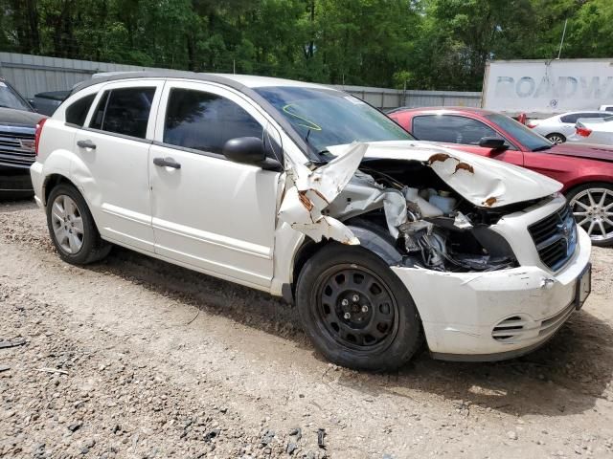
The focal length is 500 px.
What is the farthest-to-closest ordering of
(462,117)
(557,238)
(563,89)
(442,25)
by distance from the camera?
(442,25)
(563,89)
(462,117)
(557,238)

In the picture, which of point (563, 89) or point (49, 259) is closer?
point (49, 259)

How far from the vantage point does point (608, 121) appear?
13555 millimetres

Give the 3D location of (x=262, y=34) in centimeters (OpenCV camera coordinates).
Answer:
(-288, -1289, 3319)

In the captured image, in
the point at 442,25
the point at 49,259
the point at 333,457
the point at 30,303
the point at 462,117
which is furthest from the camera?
the point at 442,25

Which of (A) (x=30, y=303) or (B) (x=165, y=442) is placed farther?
(A) (x=30, y=303)

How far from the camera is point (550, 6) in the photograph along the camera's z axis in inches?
1471

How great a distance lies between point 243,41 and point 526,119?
1693 cm

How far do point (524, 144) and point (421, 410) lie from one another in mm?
4409

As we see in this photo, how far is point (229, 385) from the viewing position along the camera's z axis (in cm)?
303

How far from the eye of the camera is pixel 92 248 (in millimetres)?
4715

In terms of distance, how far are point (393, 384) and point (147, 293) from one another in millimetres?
2366

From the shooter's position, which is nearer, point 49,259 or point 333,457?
point 333,457

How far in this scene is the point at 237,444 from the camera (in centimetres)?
251

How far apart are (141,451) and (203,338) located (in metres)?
1.21

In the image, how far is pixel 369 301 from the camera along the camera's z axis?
2.97m

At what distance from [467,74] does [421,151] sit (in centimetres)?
3909

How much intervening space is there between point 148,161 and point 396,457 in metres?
2.77

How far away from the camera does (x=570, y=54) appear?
121 ft

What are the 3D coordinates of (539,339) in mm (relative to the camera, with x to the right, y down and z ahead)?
(1301, 617, 2799)

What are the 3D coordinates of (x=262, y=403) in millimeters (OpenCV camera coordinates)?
(-248, 991, 2859)

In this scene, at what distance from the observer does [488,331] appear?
2.69 metres

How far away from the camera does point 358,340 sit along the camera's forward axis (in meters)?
3.11
